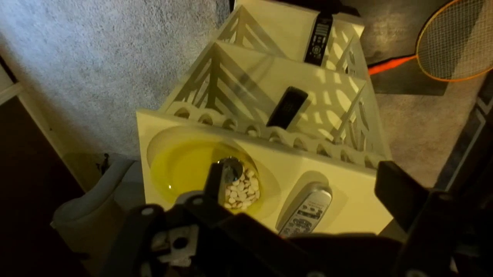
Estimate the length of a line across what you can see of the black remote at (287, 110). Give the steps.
Actual size ≈ 5.3 cm
Edge pixels: (278, 104), (295, 115)
Apparent size = √((295 - 278)² + (115 - 104)²) = 20 px
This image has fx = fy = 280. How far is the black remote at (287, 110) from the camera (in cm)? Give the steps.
Depth = focal length × actual size / apparent size = 280 × 5.3 / 20 = 74.2 cm
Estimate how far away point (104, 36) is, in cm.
163.3
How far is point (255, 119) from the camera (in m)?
0.800
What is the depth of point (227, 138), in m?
0.402
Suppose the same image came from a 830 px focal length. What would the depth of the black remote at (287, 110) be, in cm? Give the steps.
Depth = focal length × actual size / apparent size = 830 × 5.3 / 20 = 219.9 cm
